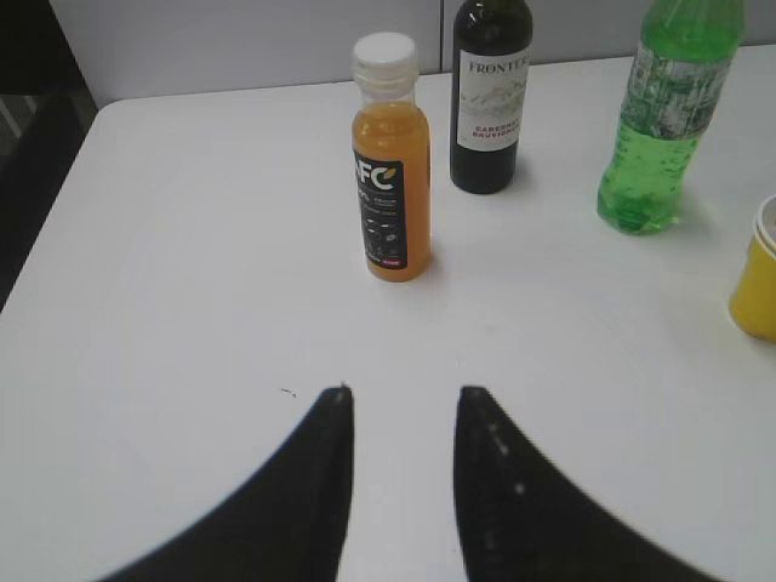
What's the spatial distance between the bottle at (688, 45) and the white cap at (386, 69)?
187 mm
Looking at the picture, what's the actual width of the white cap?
37 mm
